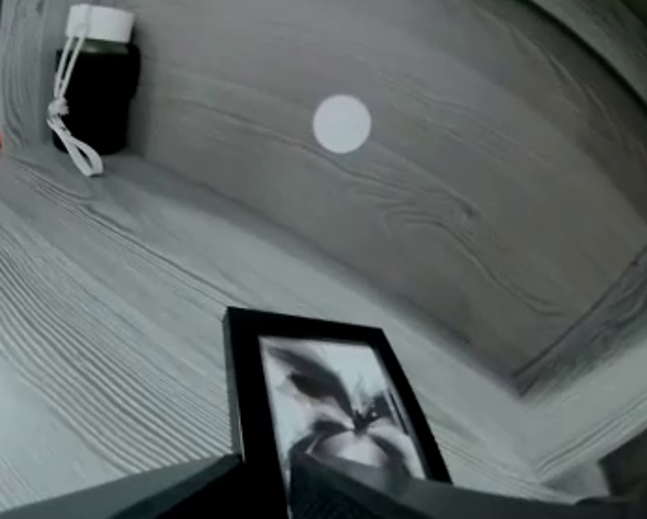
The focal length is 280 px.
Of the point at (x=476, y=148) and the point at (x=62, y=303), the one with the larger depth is the point at (x=476, y=148).
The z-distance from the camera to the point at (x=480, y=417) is 0.198 meters.
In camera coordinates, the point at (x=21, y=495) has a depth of 0.039 meters.
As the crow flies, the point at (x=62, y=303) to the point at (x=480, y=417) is 0.298 meters.
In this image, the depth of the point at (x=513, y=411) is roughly 0.230 meters.
